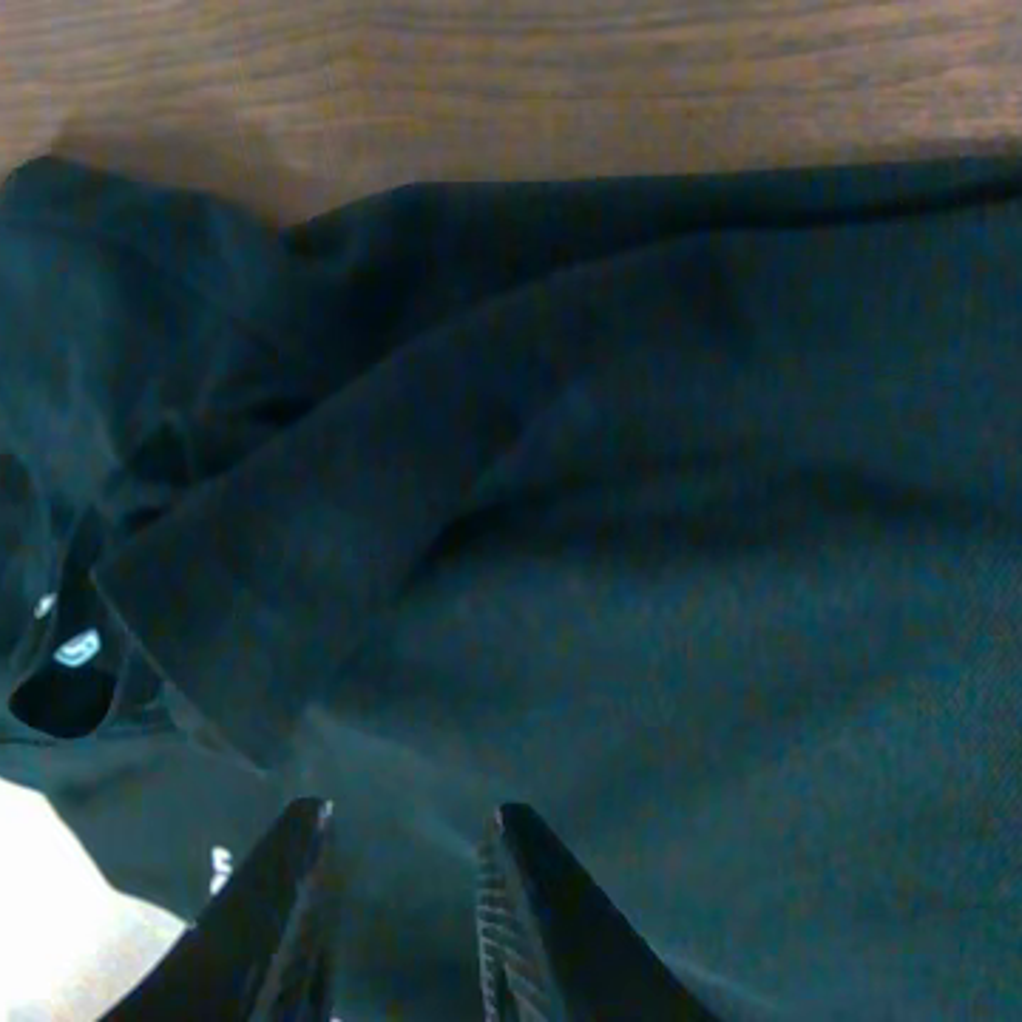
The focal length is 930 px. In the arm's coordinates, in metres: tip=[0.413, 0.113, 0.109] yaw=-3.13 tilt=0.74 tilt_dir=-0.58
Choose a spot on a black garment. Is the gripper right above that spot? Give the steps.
Black garment: at (694, 509)
Spot straight below the gripper: (747, 664)
Gap right in the picture ≈ -0.012 m
Gap up in the picture ≈ 0.030 m
Picture right, in the arm's axes = (cos(yaw), sin(yaw)) = (cos(-3.13), sin(-3.13)) = (-1.000, -0.012)
Picture up, in the arm's axes = (-sin(yaw), cos(yaw)) = (0.012, -1.000)
Move = gap right × picture right + gap up × picture up = -0.012 × (-1.000, -0.012) + 0.030 × (0.012, -1.000) = (0.012, -0.030) m
Target = tip + move = (0.413, 0.113) + (0.012, -0.030) = (0.425, 0.083) m
Length of the move = √(0.012² + (-0.030)²) = 0.032 m
Lined up (within 0.02 m)? 0.032 ≥ 0.02, so no
